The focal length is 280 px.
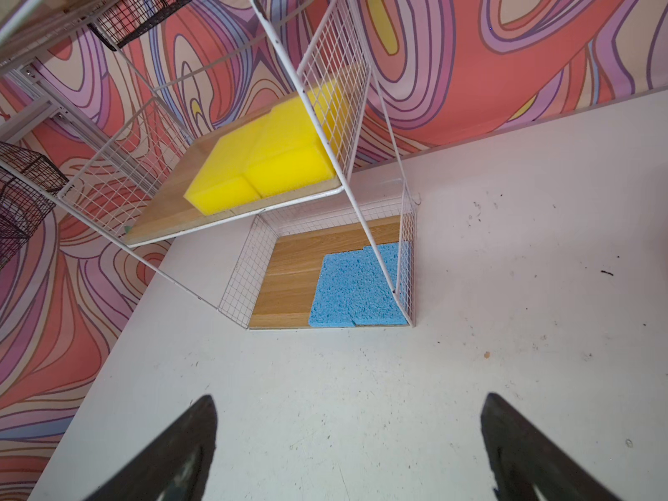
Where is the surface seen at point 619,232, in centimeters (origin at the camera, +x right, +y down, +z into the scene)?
(35.3, -2.0, 33.4)

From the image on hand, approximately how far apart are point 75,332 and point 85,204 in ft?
0.947

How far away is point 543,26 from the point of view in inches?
16.29

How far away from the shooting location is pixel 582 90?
46.3cm

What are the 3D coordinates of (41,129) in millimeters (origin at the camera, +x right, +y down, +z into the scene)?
(-660, -258, 661)

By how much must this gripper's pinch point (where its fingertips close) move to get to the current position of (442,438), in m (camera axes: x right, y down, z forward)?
(0.117, 0.143, 0.209)

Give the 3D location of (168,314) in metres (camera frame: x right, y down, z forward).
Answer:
(-0.376, 0.136, 0.655)

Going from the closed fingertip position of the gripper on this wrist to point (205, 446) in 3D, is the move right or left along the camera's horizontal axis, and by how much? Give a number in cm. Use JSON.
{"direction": "left", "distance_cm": 4.2}

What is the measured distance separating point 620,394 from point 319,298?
0.359 metres

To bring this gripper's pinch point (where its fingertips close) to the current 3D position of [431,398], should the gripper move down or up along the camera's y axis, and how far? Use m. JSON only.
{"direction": "down", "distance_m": 0.115}

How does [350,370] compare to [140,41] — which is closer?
[350,370]

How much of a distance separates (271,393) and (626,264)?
1.592ft

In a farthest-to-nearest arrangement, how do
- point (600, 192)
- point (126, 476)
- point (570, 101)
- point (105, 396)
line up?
point (105, 396), point (570, 101), point (600, 192), point (126, 476)

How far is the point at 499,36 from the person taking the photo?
1.425 feet

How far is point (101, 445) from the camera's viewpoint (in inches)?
20.66

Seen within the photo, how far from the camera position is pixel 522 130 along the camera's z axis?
0.492 m

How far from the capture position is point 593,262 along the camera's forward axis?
0.328m

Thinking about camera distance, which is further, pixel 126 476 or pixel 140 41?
pixel 140 41

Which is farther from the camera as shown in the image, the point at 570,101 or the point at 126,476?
the point at 570,101

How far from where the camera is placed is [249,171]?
0.729 ft

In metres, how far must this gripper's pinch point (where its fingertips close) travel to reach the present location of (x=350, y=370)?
0.316

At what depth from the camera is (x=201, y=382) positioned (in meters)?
0.500

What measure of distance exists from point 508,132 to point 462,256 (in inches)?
10.43

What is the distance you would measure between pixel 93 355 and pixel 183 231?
2.067ft

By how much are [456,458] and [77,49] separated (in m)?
0.929

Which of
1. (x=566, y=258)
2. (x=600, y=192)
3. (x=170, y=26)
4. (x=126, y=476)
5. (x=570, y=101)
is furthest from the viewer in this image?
(x=170, y=26)

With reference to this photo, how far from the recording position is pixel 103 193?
0.755 m
